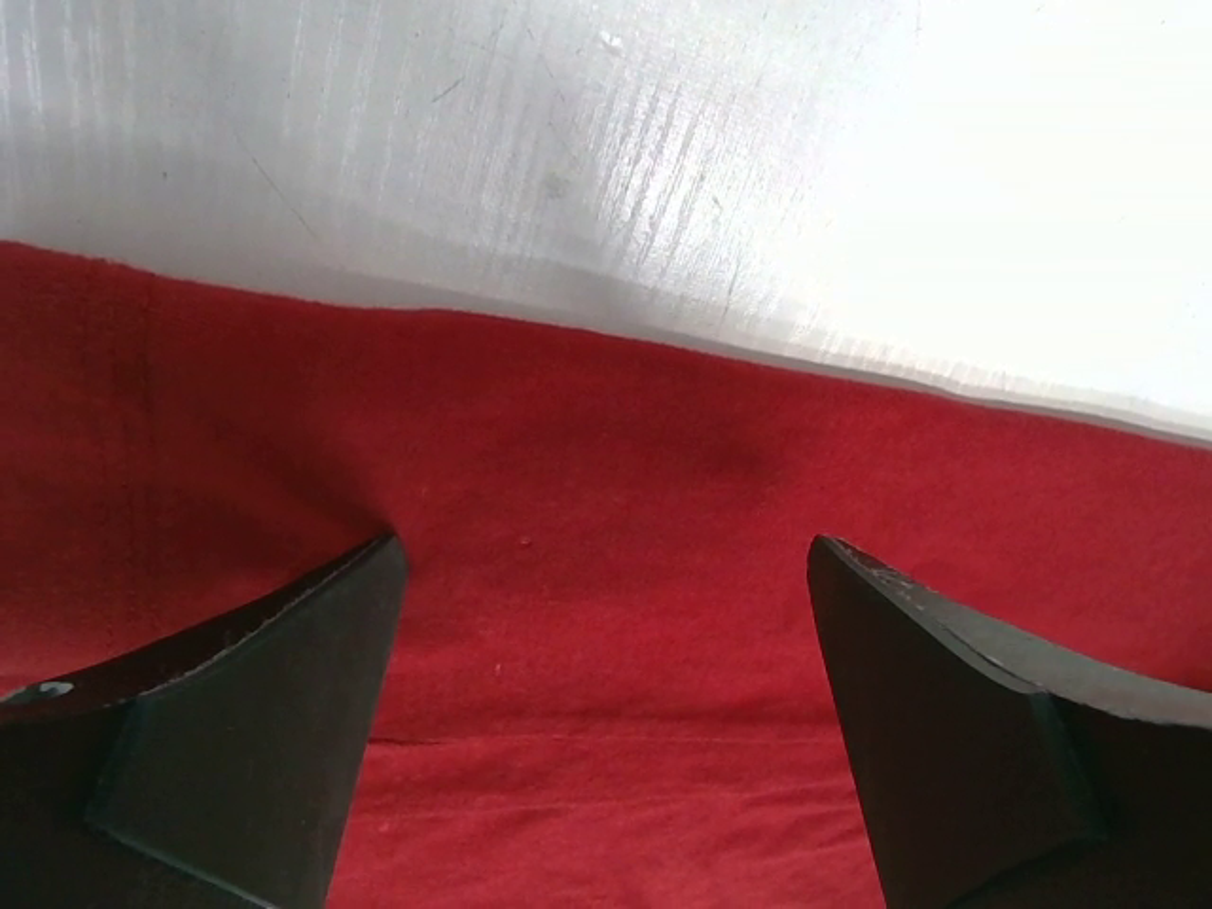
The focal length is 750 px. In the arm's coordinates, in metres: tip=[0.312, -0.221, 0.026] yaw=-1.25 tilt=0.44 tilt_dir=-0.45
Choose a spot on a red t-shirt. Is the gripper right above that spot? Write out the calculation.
Red t-shirt: at (625, 512)
Going straight down, the gripper lands at: (588, 525)
Gap right in the picture ≈ 0.009 m
Gap up in the picture ≈ 0.001 m
Picture right, in the arm's axes = (cos(yaw), sin(yaw)) = (cos(-1.25), sin(-1.25)) = (0.315, -0.949)
Picture up, in the arm's axes = (-sin(yaw), cos(yaw)) = (0.949, 0.315)
Move = gap right × picture right + gap up × picture up = 0.009 × (0.315, -0.949) + 0.001 × (0.949, 0.315) = (0.004, -0.008) m
Goal = tip + move = (0.312, -0.221) + (0.004, -0.008) = (0.316, -0.229) m
Distance to move = √(0.004² + (-0.008)²) = 0.009 m
Lined up (within 0.02 m)? 0.009 < 0.02, so yes
